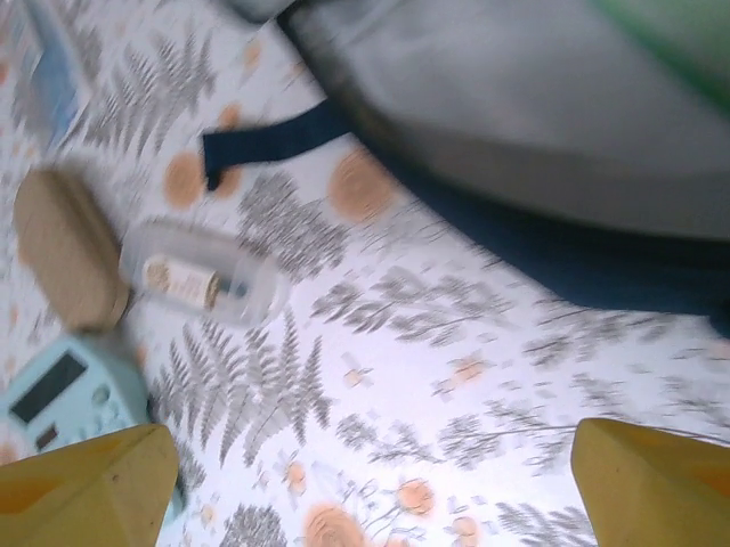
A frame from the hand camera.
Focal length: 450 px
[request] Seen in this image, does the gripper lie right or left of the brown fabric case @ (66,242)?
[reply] right
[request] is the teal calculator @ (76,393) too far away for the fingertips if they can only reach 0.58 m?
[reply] no
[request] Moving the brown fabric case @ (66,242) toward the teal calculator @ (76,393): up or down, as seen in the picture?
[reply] down
